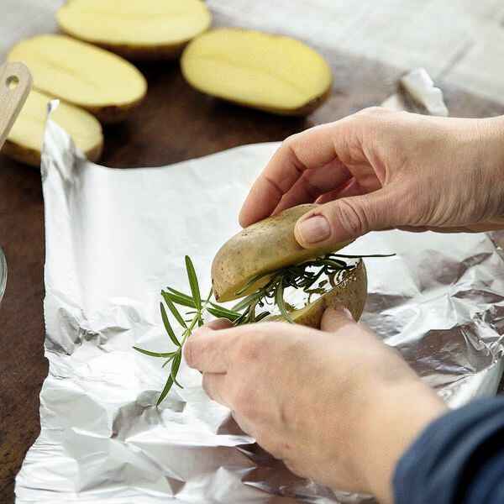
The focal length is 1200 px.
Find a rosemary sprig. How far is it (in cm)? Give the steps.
Position in the image: (246, 307)
Edge pixels: (133, 347), (392, 254)
Size in the image = √((392 - 133)² + (347 - 254)²) = 275 px
True size ≈ 13.2 cm
Depth = focal length × true size / size in the image = 1200 × 13.2 / 275 = 57.6 cm
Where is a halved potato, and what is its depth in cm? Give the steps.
Position in the image: (258, 70)
Edge pixels: (182, 55), (330, 86)
Size in the image = √((330 - 182)² + (86 - 55)²) = 151 px
True size ≈ 9.7 cm
Depth = focal length × true size / size in the image = 1200 × 9.7 / 151 = 77.1 cm
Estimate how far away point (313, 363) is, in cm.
48.9
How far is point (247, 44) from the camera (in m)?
0.792
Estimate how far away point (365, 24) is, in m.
0.878
